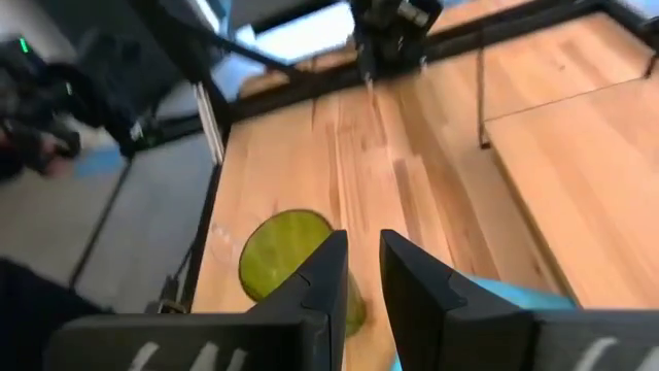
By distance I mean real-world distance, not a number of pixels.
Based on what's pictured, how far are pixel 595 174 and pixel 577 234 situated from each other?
0.266ft

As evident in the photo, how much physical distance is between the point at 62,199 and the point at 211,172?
8.488 ft

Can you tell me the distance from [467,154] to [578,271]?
0.733 ft

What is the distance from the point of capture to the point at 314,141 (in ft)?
2.031

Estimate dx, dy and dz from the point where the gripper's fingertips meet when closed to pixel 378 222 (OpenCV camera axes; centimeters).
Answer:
(5.1, 3.2, 35.9)

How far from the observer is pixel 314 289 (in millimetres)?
66

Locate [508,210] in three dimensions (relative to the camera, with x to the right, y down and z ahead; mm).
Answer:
(219, 32, 419)

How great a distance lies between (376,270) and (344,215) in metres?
0.101

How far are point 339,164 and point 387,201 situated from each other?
119 mm

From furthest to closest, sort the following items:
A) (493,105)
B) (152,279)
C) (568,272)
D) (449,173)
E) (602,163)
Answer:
(152,279) > (493,105) > (449,173) > (602,163) > (568,272)

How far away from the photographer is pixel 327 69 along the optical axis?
720 millimetres

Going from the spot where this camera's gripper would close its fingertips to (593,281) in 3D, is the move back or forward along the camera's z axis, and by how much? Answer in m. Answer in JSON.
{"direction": "forward", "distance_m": 0.194}

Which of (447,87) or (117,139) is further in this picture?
(117,139)

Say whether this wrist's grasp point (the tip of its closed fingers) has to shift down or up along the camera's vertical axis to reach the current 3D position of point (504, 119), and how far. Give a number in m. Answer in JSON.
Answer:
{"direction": "up", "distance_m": 0.109}

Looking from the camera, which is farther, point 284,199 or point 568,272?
point 284,199

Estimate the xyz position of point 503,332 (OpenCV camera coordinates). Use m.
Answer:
(0.022, 0.019, 0.043)

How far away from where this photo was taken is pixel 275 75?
791mm

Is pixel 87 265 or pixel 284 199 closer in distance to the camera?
pixel 284 199

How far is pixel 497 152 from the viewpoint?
1.398 ft

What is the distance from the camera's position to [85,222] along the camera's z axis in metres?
2.225

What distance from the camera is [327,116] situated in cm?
65.3

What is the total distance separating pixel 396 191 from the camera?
49.1 centimetres

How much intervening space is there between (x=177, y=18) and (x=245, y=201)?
337 millimetres

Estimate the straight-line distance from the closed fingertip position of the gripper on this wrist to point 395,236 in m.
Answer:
0.013

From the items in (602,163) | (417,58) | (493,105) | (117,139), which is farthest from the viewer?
(117,139)

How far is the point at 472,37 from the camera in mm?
646

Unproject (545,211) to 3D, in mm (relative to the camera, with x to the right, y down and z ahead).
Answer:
(226, 28, 356)
